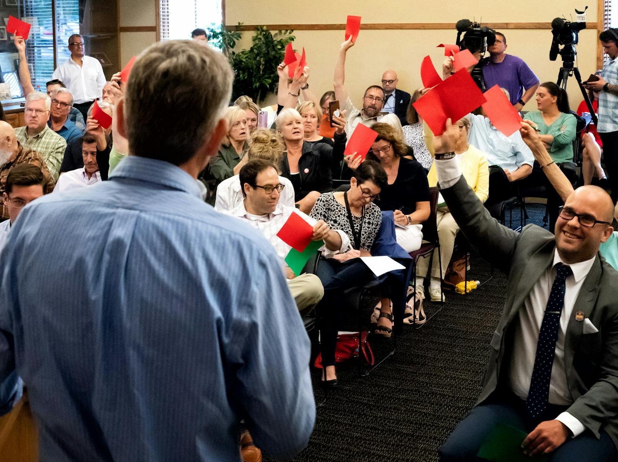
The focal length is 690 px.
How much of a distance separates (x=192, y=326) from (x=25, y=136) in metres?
5.15

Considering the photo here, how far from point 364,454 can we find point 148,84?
2282 mm

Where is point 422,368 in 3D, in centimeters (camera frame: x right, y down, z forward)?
(62, 75, 378)

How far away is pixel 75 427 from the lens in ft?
3.16

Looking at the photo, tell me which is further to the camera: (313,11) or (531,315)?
(313,11)

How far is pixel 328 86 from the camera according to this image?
31.8 feet

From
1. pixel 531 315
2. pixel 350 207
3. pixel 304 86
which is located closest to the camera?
pixel 531 315

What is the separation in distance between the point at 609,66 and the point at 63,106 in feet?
16.8

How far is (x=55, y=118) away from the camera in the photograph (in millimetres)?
6215

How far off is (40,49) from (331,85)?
3899 mm

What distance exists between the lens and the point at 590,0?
26.8 ft

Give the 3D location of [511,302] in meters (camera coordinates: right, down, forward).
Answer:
(0.65, 0.23, 2.20)

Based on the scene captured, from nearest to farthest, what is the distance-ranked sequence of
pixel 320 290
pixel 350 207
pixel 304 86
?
pixel 320 290 → pixel 350 207 → pixel 304 86

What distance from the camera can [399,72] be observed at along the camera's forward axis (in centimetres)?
919

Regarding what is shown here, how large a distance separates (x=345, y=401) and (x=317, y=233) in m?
0.85

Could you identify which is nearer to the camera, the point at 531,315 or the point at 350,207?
the point at 531,315

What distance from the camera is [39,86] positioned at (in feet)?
30.0

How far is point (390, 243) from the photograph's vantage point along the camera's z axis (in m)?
3.86

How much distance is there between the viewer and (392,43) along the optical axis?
9.22 metres

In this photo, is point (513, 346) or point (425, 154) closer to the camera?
point (513, 346)

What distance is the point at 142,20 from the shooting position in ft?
33.8

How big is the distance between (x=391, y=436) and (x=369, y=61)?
7081 millimetres

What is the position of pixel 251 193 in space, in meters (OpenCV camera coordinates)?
(-0.29, -0.19, 3.49)
